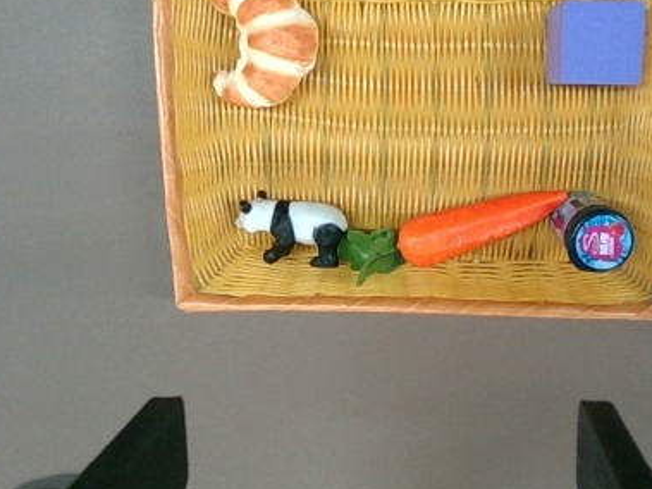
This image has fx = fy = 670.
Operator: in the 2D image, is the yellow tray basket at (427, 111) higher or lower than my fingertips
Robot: higher
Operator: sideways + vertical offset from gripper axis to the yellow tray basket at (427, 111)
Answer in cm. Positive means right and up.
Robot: [1.3, 9.1]
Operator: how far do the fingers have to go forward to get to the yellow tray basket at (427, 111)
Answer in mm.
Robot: 399
